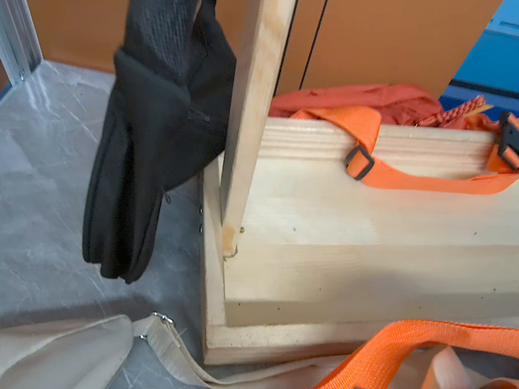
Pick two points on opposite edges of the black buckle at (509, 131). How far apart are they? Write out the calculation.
True size: about 6.7 cm
Edges: (508, 111), (512, 169)
Apparent size = sqrt((512 - 508)^2 + (169 - 111)^2) = 58 px
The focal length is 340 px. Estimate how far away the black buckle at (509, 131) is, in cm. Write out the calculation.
Distance = focal length * true size / apparent size = 340 * 6.7 / 58 = 39.3 cm
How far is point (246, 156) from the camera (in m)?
0.233
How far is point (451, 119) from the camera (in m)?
0.476
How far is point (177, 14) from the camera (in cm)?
11.0
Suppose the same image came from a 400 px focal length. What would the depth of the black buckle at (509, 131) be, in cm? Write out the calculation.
Distance = focal length * true size / apparent size = 400 * 6.7 / 58 = 46.2 cm
